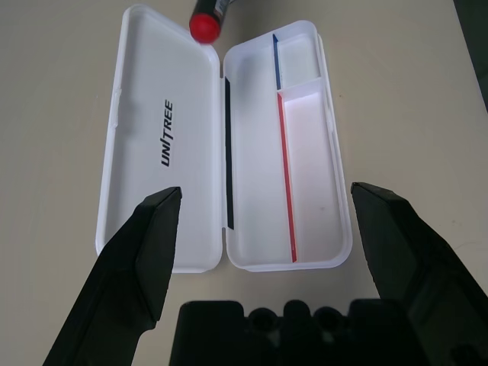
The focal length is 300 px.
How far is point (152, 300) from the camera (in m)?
0.093
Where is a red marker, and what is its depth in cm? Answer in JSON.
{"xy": [209, 13], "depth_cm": 17.9}
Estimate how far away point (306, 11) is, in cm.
26.3
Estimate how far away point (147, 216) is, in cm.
9.7
